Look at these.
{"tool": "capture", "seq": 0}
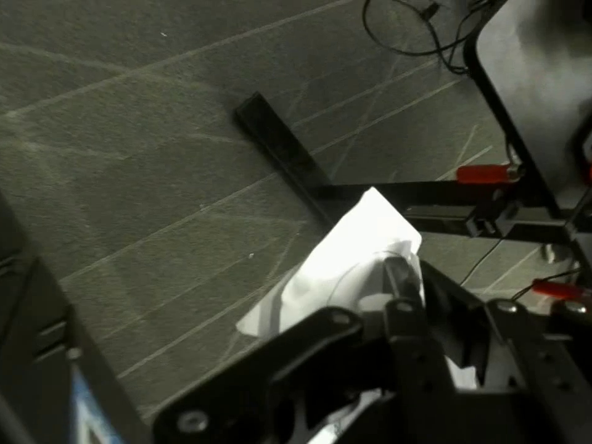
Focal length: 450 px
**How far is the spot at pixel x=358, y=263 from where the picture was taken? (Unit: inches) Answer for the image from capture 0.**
6.7 inches

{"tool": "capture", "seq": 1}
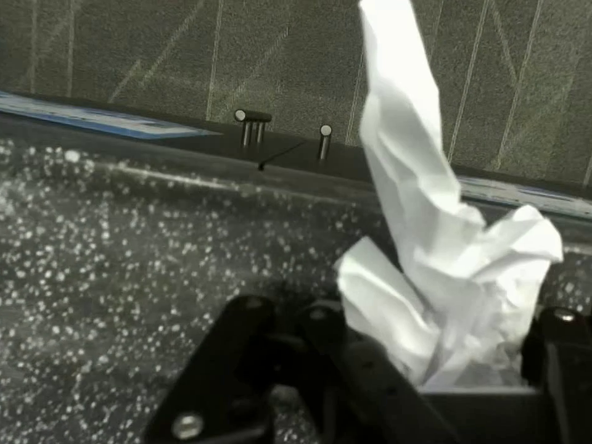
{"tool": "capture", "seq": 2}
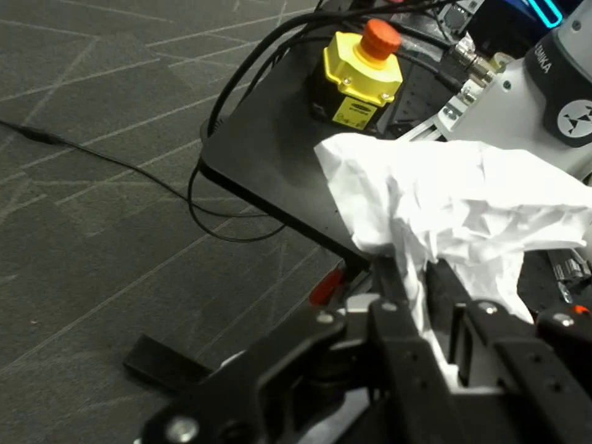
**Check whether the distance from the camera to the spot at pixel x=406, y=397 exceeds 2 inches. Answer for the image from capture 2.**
yes

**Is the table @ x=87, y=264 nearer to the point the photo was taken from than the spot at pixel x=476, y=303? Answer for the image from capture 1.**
no

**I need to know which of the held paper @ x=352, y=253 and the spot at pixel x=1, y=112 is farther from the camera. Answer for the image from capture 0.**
the spot at pixel x=1, y=112

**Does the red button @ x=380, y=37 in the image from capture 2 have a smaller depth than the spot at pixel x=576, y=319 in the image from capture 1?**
no

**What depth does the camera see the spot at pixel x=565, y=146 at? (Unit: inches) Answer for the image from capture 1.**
36.9 inches

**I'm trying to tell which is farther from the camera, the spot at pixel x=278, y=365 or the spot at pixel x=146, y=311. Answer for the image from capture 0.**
the spot at pixel x=146, y=311

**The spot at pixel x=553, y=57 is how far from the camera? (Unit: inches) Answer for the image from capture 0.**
15.2 inches

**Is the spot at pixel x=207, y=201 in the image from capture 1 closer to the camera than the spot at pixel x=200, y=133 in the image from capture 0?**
yes

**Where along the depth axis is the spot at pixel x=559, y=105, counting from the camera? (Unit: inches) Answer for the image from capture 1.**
36.3 inches

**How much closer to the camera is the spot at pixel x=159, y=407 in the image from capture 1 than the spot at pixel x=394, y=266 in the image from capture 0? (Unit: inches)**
2.5 inches

